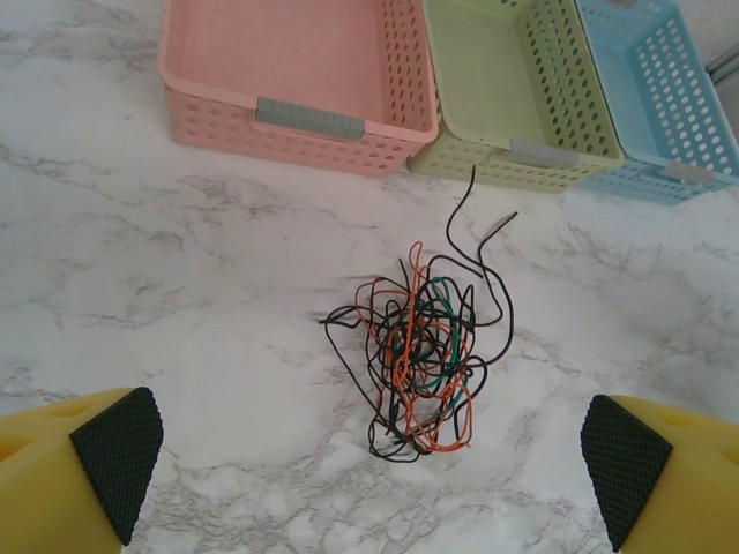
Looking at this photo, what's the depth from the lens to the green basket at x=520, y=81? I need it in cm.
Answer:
About 55.4 cm.
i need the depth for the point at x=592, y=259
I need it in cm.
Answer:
It's 50.0 cm away.
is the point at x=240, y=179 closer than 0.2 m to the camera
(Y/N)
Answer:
N
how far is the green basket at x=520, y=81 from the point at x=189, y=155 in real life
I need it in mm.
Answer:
Roughly 409 mm.
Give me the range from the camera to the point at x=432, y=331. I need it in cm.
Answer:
36.6 cm.
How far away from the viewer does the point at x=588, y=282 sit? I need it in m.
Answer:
Somewhere near 0.485 m.
